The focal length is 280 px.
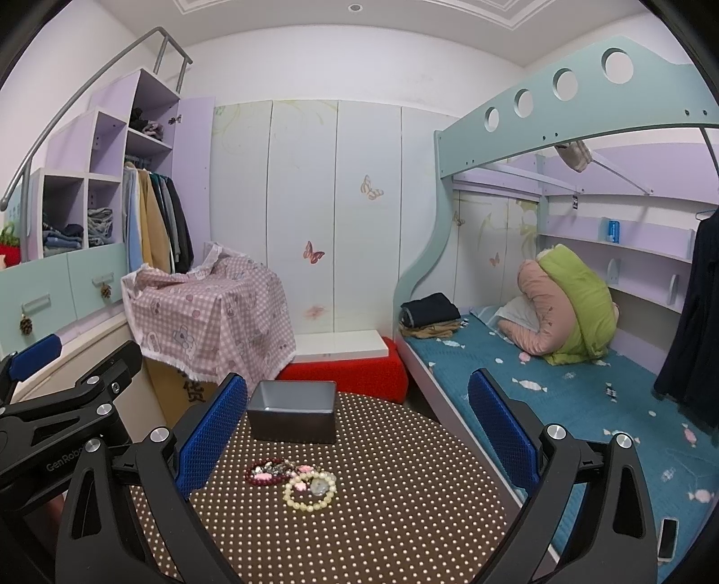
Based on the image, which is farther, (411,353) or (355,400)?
(411,353)

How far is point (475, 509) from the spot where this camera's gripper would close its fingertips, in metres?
0.307

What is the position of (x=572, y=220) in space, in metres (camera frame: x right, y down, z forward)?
(1.467, -0.526, 1.382)

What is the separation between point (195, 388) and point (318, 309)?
0.905 m

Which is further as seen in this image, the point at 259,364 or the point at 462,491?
the point at 259,364

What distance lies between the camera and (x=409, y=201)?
5.215 ft

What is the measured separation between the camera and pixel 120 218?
2.794 feet

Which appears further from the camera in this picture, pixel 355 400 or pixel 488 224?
pixel 488 224

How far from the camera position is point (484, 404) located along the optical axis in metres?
0.095

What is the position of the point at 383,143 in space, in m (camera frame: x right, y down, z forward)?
(0.178, -0.939, 1.481)

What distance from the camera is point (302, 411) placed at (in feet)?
1.284

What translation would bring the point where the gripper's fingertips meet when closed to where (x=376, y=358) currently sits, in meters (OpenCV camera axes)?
(0.120, 0.279, 1.324)

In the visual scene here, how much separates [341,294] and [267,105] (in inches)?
50.16

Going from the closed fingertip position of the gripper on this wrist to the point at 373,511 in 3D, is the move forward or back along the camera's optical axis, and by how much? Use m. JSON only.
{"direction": "forward", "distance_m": 0.147}

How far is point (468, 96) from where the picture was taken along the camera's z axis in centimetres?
145.6

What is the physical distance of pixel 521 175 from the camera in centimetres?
120.0

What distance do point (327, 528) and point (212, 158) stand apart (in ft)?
5.805

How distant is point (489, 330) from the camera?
1554mm

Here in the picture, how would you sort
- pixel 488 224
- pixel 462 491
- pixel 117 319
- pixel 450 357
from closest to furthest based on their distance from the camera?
pixel 462 491 < pixel 117 319 < pixel 450 357 < pixel 488 224

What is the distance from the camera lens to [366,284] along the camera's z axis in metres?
1.688

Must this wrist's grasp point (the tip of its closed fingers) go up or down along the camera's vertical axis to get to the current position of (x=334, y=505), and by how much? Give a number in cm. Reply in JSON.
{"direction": "down", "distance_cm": 23.0}

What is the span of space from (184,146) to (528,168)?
229.8 cm

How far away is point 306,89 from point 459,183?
1.133 meters

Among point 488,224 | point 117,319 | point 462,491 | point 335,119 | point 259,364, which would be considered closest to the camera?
point 462,491

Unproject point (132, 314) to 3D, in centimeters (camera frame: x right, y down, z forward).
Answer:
(-84.5, 5.7, 81.5)

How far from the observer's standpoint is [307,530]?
9.65 inches

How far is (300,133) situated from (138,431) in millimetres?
1726
